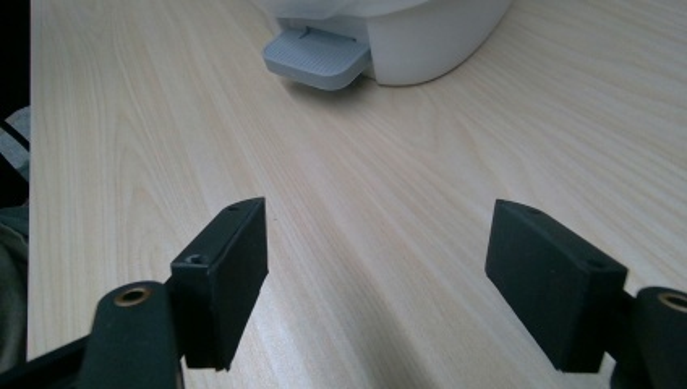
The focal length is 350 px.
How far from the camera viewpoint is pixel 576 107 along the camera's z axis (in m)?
0.196

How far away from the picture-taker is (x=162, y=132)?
0.804 feet

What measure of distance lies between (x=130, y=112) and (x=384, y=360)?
0.252 meters

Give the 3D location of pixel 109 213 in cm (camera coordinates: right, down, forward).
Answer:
(-14.1, 1.1, 21.2)

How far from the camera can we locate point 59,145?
258mm

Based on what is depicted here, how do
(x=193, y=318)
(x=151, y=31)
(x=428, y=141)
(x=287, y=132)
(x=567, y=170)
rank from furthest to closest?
(x=151, y=31) → (x=287, y=132) → (x=428, y=141) → (x=567, y=170) → (x=193, y=318)

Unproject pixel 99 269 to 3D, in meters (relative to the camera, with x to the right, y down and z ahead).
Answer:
(-0.132, 0.041, 0.190)

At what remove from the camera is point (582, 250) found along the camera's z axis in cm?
7.2

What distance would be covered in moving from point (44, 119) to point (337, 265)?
10.95 inches

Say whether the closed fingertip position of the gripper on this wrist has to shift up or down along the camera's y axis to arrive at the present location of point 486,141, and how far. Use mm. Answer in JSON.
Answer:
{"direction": "up", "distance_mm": 35}

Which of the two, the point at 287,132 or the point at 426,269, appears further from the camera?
the point at 287,132

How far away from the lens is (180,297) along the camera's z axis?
6.7cm

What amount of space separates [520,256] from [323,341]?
0.094 metres

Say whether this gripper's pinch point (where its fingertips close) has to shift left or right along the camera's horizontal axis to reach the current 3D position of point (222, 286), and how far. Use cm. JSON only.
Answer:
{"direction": "left", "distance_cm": 3.3}

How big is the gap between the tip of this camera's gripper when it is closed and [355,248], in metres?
0.062

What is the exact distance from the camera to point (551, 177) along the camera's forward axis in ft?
0.571

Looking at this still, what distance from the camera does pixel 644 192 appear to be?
16.2cm

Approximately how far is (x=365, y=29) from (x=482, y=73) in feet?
0.267

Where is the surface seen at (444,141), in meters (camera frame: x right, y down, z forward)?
(0.057, -0.029, 0.198)

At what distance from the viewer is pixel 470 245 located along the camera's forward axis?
162 millimetres

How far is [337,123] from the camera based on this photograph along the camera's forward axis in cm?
22.0

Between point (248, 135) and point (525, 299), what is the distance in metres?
0.189

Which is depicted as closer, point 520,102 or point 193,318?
point 193,318

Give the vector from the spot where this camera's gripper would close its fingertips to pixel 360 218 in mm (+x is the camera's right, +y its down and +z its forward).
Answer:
(0, 6, 67)

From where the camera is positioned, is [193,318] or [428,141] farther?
[428,141]

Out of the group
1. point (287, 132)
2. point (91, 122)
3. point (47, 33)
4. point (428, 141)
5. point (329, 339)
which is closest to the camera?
point (329, 339)
